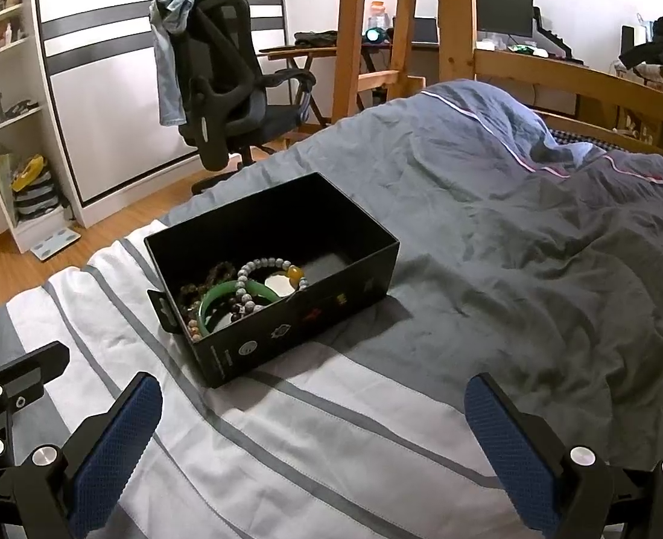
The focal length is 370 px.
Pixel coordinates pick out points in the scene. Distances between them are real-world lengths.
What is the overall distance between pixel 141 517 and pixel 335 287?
0.679ft

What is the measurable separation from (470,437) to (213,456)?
0.540 feet

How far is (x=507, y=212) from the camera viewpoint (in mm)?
402

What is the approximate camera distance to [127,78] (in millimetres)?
1643

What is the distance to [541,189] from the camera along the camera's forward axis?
1.440ft

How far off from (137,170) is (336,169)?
1914 mm

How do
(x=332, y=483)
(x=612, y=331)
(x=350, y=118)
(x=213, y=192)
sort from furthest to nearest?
(x=350, y=118) → (x=213, y=192) → (x=612, y=331) → (x=332, y=483)

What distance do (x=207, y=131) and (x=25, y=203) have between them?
120.6cm

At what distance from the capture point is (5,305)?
0.232m

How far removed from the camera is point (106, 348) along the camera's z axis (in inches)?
9.82

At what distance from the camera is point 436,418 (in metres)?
0.226

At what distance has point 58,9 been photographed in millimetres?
1146

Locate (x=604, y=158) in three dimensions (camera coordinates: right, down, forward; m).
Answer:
(0.430, -0.175, 0.452)

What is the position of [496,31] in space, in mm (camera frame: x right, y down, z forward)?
(873, -1236, 1515)

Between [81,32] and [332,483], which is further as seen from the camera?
[81,32]

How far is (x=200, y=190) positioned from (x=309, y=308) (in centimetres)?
170.4

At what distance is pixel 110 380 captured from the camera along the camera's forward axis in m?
0.230

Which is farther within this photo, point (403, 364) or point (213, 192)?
point (213, 192)

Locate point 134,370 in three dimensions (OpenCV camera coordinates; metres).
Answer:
(-0.147, 0.076, 0.245)

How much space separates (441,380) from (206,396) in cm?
16.8

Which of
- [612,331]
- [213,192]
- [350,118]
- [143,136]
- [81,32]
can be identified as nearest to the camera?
[612,331]

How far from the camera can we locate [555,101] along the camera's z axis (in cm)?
158.7

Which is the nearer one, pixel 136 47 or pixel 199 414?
pixel 199 414
